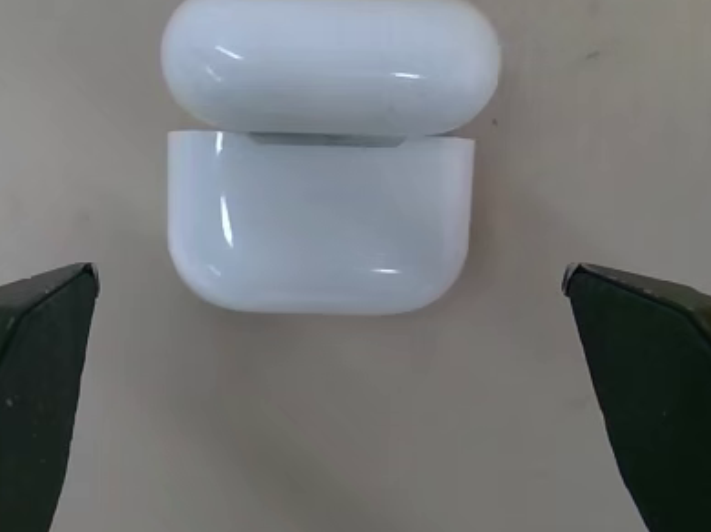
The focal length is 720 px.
The straight-line distance between the spot at pixel <0, 301> and the case at <321, 159> is 5.4 cm.
The straight-line distance between the spot at pixel <412, 97> and the spot at pixel <677, 439> is 5.6 cm.
The straight-line distance between the spot at pixel <637, 458> and the spot at pixel <188, 403> is 7.3 cm.
The straight-line distance between the spot at pixel <168, 210> and the spot at pixel <363, 163> is 3.3 cm.
The distance from the camera to the case at <321, 159> is 11.3 cm.
From the viewpoint of this photo, the spot at pixel <0, 301> is 7.6 cm away.
The distance from the camera to the spot at pixel <188, 403> is 12.6 cm.
